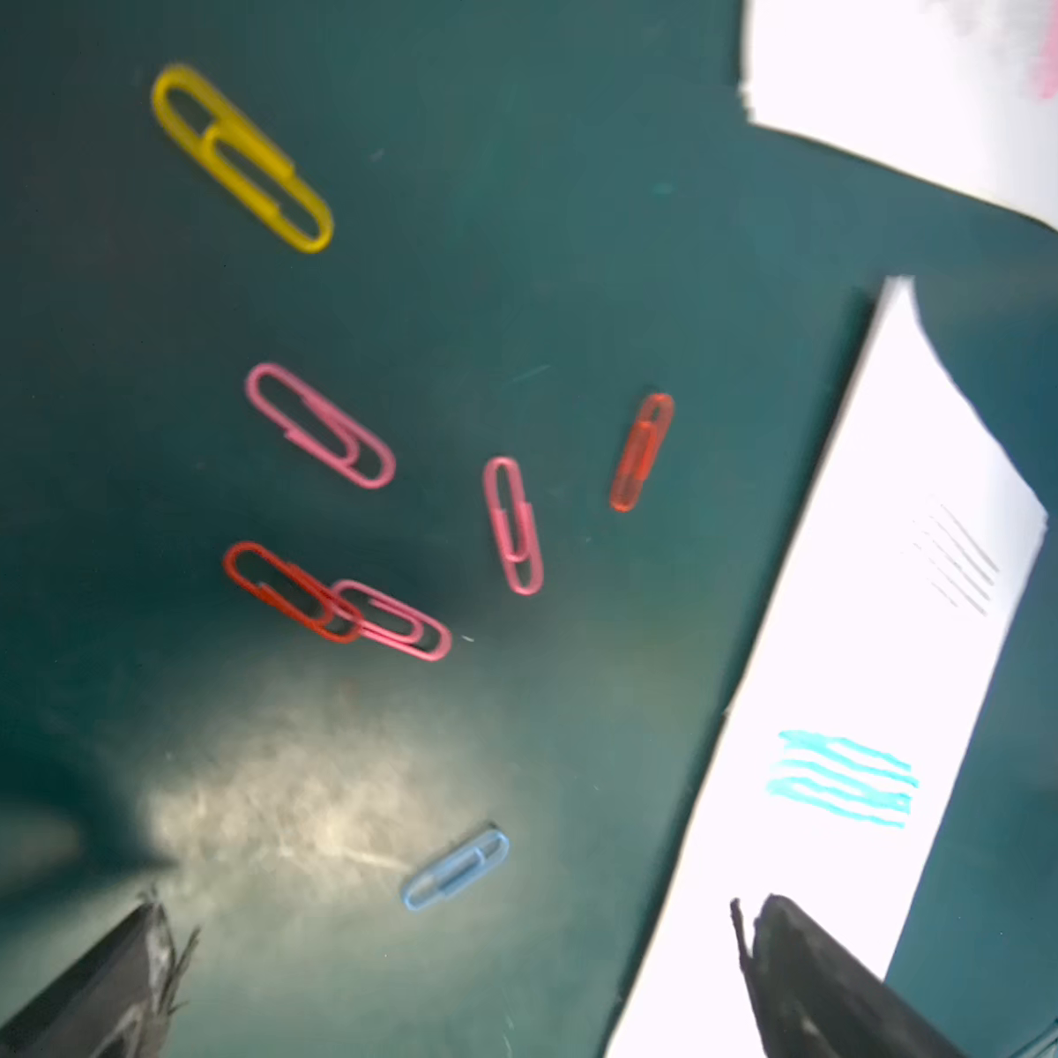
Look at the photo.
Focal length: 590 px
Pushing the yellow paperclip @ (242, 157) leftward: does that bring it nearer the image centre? no
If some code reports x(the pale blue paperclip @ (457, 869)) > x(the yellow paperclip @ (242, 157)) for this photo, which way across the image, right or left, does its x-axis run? right
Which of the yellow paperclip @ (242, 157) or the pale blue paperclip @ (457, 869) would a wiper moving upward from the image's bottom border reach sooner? the pale blue paperclip
